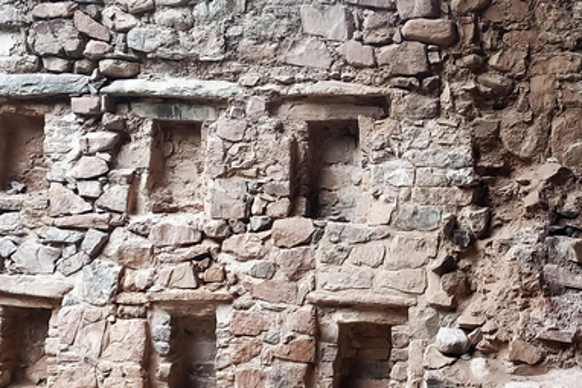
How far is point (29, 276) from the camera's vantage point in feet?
14.1

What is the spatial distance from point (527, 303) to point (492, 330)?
23cm

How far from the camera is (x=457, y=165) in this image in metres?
3.99

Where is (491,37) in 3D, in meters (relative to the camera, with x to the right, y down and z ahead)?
(1.12, -0.88, 4.06)

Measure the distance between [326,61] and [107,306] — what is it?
6.28ft

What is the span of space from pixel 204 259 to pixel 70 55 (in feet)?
4.93

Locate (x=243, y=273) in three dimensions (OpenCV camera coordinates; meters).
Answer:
(-0.28, 0.45, 4.10)

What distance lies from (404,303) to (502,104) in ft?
4.07

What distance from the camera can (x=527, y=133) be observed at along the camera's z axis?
4014 millimetres

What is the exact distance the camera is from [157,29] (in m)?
4.27

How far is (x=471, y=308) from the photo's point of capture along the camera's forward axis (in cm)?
389

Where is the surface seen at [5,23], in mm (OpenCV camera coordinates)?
(-1761, -1052, 4383)

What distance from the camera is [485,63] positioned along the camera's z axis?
406cm

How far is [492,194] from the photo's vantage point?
4017 millimetres

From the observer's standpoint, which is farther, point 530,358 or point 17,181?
point 17,181

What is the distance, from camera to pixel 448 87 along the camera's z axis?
404cm

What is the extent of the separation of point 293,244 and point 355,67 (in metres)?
1.07

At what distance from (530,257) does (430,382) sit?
858mm

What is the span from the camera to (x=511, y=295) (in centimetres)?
383
